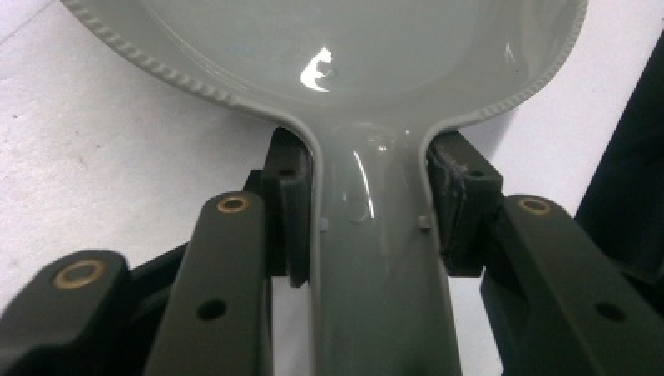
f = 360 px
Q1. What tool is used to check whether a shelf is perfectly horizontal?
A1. A spirit level

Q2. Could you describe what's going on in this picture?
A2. A black mechanical gripper has its two jaws on either side of the handle of a glossy grey object with a wide, rounded, shallow end. The object is over a plain white surface, and there is a dark area at the right edge.

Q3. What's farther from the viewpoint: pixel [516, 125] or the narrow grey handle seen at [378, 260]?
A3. Pixel [516, 125] is the farther one.

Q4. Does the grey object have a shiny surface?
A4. Yes, it's glossy.

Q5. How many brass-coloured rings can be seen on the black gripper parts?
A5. Three

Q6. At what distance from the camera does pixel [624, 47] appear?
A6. Estimated at 16.5 cm.

